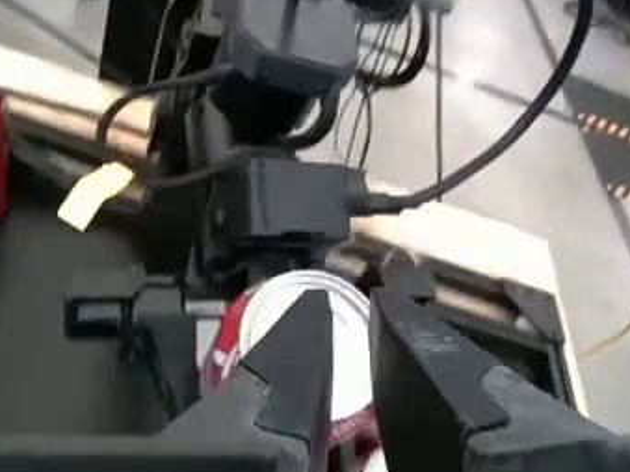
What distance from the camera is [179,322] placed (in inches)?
10.26

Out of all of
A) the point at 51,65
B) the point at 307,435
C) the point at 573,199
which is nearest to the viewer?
the point at 307,435

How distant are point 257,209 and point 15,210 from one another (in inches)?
12.75

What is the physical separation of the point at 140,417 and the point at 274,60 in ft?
0.894

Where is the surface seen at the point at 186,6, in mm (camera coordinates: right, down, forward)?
(-171, -305, 778)

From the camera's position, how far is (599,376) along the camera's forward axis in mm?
1864

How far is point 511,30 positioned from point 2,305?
11.809ft

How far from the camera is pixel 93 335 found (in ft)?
0.898

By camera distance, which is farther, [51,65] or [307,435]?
[51,65]

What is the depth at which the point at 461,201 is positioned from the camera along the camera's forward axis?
2.210 m

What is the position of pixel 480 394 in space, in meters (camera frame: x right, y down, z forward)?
(0.018, 0.018, 0.068)

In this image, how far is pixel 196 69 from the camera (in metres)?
0.352

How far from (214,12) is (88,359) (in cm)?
25.5

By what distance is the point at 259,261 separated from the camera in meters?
0.276

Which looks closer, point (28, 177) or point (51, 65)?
point (28, 177)

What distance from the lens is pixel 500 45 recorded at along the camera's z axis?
330.2cm

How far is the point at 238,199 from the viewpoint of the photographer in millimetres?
254

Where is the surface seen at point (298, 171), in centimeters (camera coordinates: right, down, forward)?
(-0.7, -2.7, 24.7)

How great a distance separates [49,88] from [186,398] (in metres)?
0.437

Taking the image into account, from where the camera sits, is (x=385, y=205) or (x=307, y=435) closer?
(x=307, y=435)

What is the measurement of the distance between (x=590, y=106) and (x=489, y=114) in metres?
0.784

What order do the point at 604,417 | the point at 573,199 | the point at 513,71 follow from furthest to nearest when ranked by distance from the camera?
1. the point at 513,71
2. the point at 573,199
3. the point at 604,417

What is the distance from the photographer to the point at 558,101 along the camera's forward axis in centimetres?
308.4
